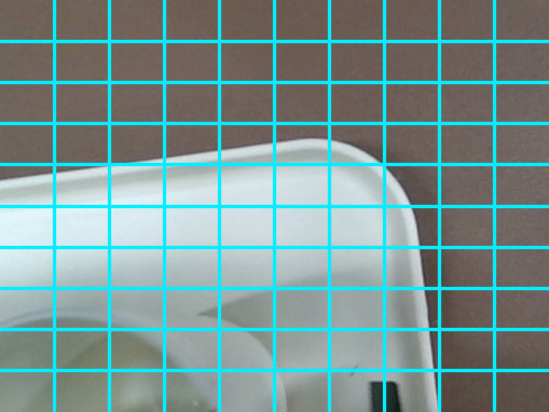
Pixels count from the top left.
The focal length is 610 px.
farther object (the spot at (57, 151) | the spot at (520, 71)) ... The spot at (57, 151)
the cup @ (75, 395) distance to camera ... 18.5 cm
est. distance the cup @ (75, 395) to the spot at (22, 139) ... 9.9 cm
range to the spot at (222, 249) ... 20.9 cm
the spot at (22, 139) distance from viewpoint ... 23.3 cm
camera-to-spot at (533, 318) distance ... 18.7 cm
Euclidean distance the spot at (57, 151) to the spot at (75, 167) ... 0.9 cm
